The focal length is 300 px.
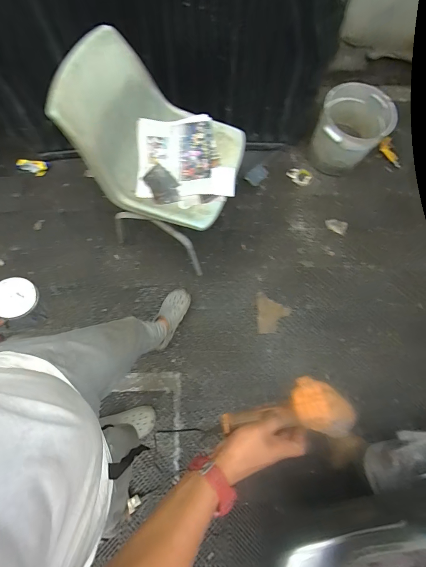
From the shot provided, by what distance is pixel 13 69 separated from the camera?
1223mm

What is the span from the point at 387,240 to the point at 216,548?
152.1cm

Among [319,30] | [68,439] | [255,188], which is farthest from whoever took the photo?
[255,188]

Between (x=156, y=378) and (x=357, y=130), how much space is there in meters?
1.505

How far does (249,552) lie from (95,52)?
1.803m

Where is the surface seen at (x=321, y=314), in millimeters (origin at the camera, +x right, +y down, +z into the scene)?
(505, 142, 1396)

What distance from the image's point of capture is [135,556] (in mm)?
328

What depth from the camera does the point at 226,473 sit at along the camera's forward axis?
0.410 m

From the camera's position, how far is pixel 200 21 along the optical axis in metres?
1.151

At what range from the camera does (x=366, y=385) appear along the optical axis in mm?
1312

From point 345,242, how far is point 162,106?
101.4cm

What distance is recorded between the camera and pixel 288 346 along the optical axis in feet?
4.465

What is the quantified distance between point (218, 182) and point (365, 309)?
897 millimetres

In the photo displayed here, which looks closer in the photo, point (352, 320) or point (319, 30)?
point (319, 30)

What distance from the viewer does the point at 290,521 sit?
3.817 feet

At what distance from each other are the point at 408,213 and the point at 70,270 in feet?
5.515

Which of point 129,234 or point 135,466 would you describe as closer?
point 135,466

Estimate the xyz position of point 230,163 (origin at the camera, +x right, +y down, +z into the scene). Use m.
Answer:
(0.067, -0.455, 1.139)

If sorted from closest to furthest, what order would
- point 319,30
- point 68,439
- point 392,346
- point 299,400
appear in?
1. point 68,439
2. point 299,400
3. point 319,30
4. point 392,346

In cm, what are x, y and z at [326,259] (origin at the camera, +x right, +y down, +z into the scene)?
(54.9, -11.4, 145.8)

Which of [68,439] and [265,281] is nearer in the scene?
[68,439]

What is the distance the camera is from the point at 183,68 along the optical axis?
1358mm

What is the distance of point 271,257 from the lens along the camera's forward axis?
1476 mm
